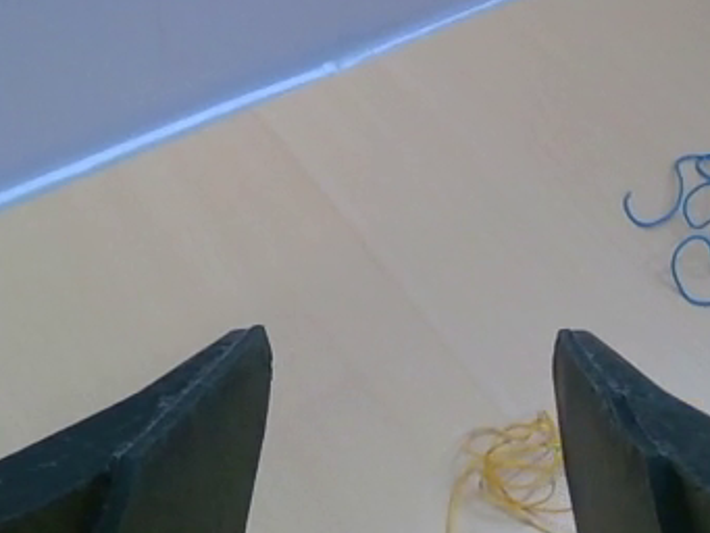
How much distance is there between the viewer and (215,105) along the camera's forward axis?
0.52 m

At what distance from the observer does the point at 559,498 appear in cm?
38.4

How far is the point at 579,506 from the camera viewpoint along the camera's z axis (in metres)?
0.12

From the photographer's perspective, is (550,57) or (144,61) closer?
(144,61)

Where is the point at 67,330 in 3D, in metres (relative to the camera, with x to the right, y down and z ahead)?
(-0.145, 0.032, 0.433)

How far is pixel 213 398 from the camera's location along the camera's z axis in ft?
0.38

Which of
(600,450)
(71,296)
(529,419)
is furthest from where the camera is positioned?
(71,296)

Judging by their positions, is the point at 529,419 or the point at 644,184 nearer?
the point at 529,419

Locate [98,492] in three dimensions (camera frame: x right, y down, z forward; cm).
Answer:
(-2.4, 2.2, 8.1)

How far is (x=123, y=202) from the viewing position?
48.0cm

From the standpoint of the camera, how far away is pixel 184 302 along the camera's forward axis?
444mm

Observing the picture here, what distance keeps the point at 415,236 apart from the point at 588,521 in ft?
1.18

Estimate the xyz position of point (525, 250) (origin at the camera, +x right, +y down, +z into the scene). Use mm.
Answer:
(99, -9, 466)

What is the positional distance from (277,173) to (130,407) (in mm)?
394

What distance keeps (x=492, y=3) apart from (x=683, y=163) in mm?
190

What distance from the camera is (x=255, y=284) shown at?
45.1 centimetres

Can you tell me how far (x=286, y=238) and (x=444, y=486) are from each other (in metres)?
0.17

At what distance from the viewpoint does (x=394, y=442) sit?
1.312 ft

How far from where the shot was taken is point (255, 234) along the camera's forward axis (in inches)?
18.48

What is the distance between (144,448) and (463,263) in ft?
1.24

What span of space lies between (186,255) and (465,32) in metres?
0.26

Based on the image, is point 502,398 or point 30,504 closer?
point 30,504

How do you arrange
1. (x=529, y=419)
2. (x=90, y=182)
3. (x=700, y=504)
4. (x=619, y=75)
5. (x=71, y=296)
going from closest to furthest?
1. (x=700, y=504)
2. (x=529, y=419)
3. (x=71, y=296)
4. (x=90, y=182)
5. (x=619, y=75)
